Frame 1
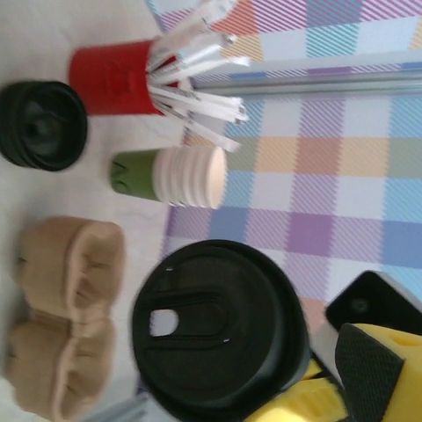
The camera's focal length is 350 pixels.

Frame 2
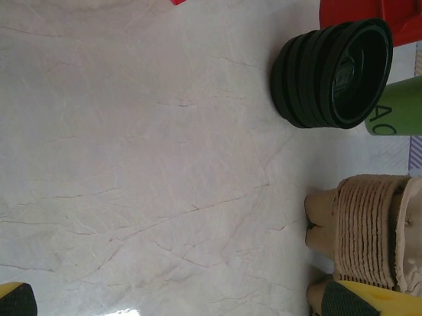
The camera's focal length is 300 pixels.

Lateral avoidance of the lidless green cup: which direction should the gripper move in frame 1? right
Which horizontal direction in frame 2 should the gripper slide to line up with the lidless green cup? right
